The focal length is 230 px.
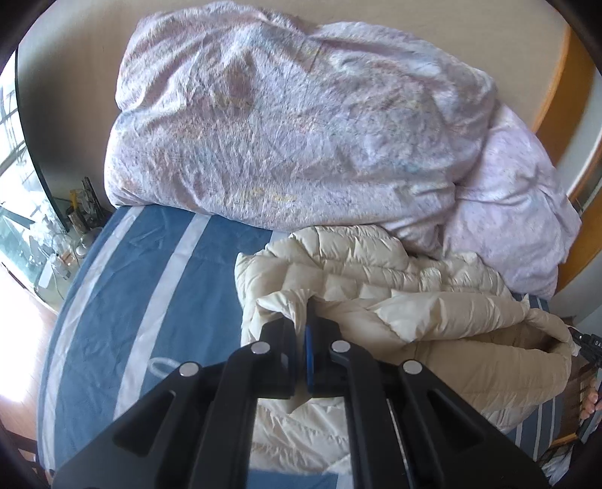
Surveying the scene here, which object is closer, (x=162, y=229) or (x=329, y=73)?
(x=329, y=73)

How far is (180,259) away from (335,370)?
288 mm

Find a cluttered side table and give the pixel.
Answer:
(64, 241)

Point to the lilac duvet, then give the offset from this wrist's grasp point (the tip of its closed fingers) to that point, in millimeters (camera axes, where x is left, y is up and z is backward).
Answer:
(294, 124), offset (8, 190, -141)

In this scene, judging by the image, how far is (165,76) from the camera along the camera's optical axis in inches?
8.69

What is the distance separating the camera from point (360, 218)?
1.064 ft

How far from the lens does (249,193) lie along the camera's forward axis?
1.040ft

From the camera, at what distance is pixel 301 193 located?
322 mm

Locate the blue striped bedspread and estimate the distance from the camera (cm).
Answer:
(158, 286), 26.5 cm

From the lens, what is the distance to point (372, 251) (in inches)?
12.34

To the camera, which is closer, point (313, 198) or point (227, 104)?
point (227, 104)

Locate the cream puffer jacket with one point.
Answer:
[376,286]

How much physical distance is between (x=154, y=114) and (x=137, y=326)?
28.9cm

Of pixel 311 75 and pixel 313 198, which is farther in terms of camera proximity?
pixel 313 198

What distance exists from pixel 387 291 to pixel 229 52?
37.5 centimetres

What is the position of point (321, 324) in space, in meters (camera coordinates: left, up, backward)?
(-0.009, -0.033, -0.094)

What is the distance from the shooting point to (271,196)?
1.053 ft

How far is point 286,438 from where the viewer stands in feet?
0.55

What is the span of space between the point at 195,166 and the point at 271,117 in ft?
0.41

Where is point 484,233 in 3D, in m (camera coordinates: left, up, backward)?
(-0.350, 0.023, -0.339)

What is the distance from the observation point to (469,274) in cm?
33.9
